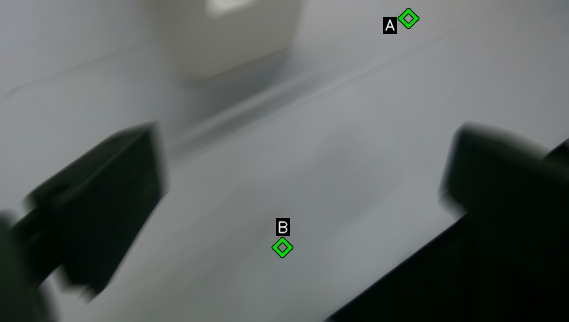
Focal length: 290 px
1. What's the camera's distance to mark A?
23 cm or so.
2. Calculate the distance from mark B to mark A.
20 cm
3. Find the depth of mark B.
Its depth is about 15 cm.
